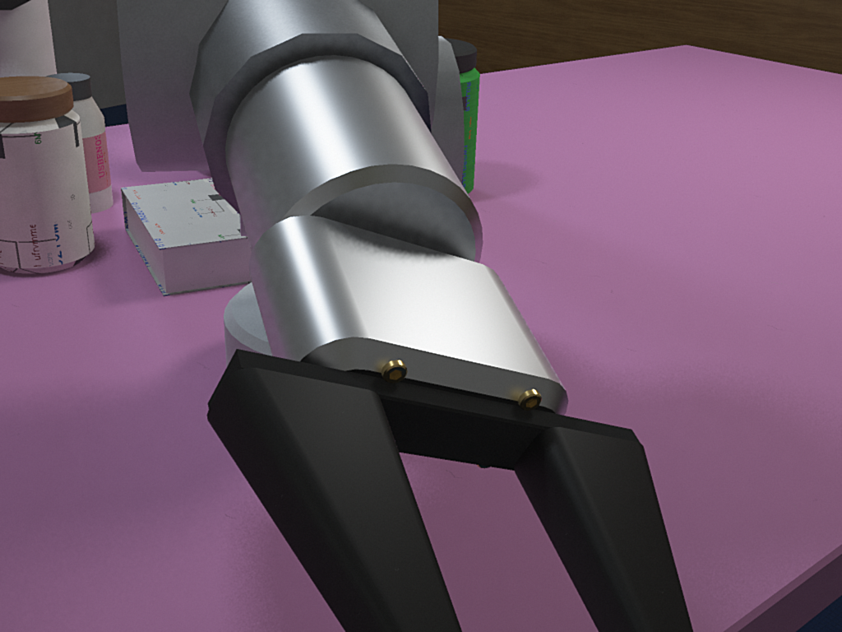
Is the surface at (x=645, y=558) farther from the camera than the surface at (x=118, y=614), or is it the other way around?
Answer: the surface at (x=118, y=614)
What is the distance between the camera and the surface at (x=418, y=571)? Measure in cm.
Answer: 15.4 centimetres
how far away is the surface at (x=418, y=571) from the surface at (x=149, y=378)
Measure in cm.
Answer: 35.3 centimetres
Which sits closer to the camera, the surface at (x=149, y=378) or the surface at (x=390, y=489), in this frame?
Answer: the surface at (x=390, y=489)
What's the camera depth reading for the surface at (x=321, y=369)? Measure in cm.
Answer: 18.1 centimetres
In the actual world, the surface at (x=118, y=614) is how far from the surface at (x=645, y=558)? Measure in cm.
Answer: 21.3 centimetres
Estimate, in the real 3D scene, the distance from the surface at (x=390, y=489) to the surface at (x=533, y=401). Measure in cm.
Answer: 5.3 centimetres
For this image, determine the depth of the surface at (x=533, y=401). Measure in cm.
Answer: 20.7 centimetres
